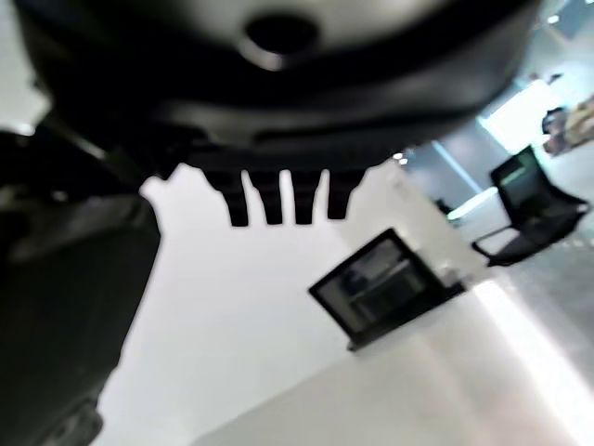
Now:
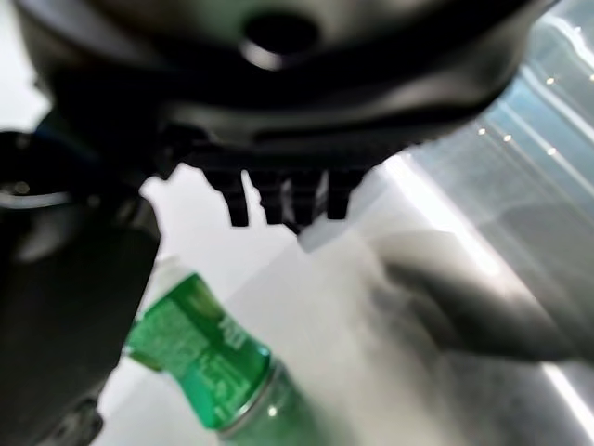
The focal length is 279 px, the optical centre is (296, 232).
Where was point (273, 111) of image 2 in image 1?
on the gripper
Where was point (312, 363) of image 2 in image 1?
out of view
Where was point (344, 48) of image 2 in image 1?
on the gripper
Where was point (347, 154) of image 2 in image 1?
on the gripper
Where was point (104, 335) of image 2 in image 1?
on the gripper
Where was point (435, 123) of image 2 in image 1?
on the gripper
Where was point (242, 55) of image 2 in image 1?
on the gripper
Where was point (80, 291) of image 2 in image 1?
on the gripper
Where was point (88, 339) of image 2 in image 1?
on the gripper
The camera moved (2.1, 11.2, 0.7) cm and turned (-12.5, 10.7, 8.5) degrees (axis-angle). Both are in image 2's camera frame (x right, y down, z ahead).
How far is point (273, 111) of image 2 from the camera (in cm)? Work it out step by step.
Same point in image 1: it moves with the camera, so can't triangulate
Estimated depth ≈ 5.0 cm
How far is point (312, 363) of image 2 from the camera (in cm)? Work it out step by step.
Same point in image 1: out of view, so can't triangulate
Estimated depth ≈ 12.6 cm
